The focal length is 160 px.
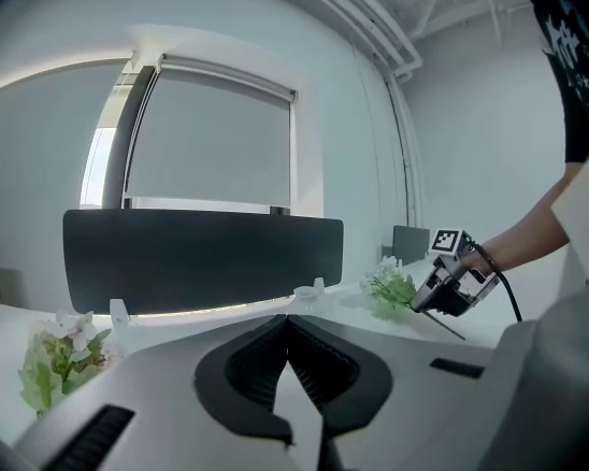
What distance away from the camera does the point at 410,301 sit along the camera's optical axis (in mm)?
332

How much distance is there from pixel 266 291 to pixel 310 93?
92.9 centimetres

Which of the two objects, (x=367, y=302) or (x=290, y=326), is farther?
(x=367, y=302)

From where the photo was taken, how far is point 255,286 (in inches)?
15.84

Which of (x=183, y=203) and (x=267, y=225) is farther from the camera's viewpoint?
(x=183, y=203)

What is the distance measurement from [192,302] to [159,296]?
0.253 feet

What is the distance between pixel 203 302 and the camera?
0.332 m

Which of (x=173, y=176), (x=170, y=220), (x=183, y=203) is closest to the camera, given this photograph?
(x=170, y=220)

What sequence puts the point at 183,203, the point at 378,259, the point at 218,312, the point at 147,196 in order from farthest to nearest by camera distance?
1. the point at 378,259
2. the point at 183,203
3. the point at 147,196
4. the point at 218,312

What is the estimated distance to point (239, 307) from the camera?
404mm

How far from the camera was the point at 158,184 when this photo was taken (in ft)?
1.519

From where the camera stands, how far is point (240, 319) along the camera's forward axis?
346 millimetres

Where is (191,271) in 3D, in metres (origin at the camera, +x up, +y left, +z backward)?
(-0.081, 0.228, -0.318)

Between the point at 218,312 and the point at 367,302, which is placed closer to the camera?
the point at 218,312

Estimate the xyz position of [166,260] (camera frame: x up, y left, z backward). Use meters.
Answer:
(-0.054, 0.274, -0.287)

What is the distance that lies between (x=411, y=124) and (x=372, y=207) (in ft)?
4.191

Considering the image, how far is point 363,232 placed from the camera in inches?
32.41

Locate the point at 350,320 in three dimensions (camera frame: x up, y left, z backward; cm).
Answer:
(-20.2, -13.6, -35.2)

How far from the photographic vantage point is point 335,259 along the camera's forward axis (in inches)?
22.17

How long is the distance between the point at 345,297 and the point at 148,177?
80.7 centimetres

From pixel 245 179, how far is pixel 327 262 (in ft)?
1.568

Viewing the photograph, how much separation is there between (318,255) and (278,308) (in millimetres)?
204

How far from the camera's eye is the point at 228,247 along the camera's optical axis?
0.362 metres
